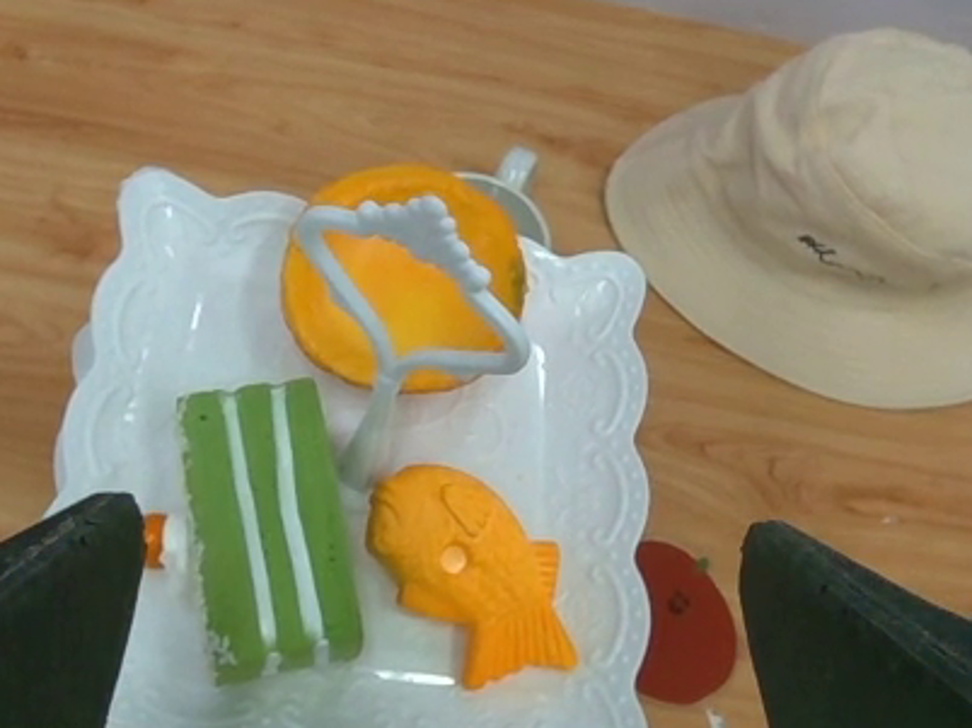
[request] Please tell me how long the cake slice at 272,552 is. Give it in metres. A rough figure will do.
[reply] I'd say 0.07 metres.
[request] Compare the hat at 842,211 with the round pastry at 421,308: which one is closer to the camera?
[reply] Closer: the round pastry
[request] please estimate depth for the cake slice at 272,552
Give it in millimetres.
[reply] It's about 229 millimetres away.
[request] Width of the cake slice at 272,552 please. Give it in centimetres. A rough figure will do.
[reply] About 3 centimetres, judging by the image.
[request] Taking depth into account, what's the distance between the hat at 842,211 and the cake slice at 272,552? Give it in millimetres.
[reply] About 423 millimetres, straight-line.
